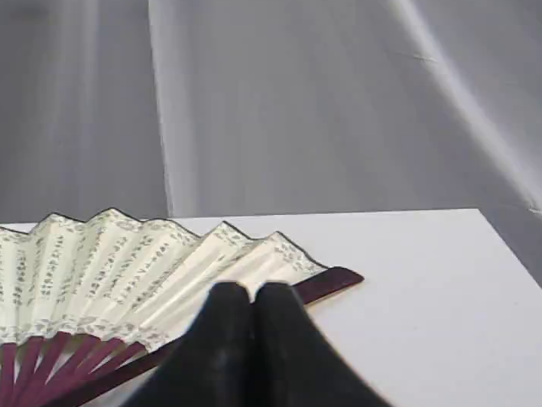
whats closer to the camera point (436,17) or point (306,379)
Point (306,379).
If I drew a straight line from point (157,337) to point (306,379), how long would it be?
0.42 meters.
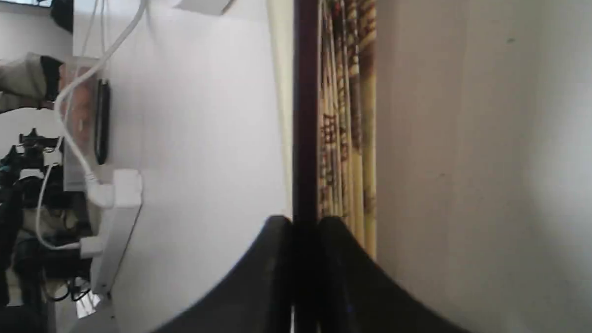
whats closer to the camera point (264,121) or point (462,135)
Point (462,135).
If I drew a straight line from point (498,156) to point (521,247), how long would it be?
0.02 meters.
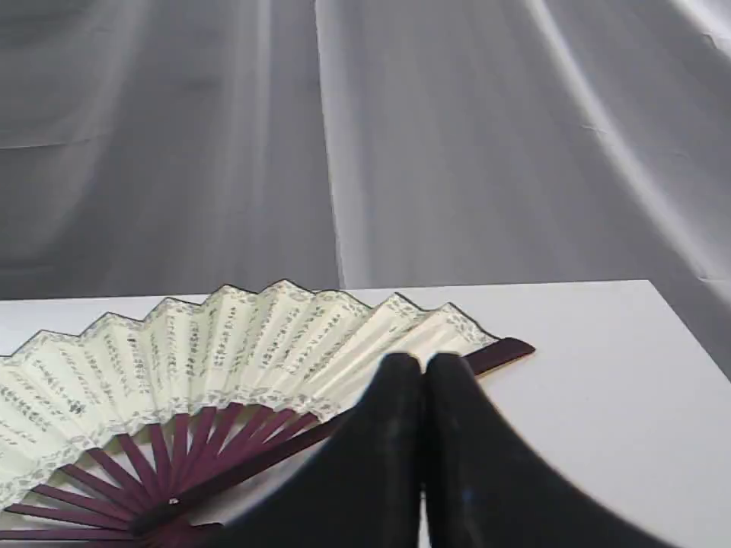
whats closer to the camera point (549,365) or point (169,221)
Point (549,365).
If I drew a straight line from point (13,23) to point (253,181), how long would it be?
0.58 meters.
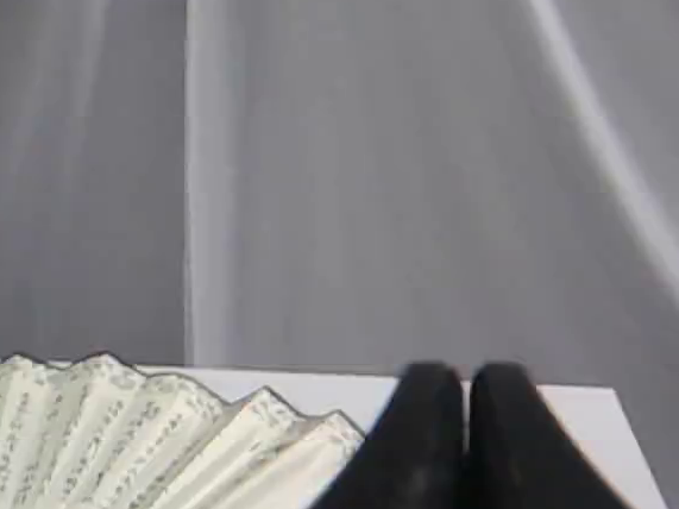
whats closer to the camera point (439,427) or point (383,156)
Point (439,427).
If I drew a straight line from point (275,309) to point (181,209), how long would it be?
0.20 meters.
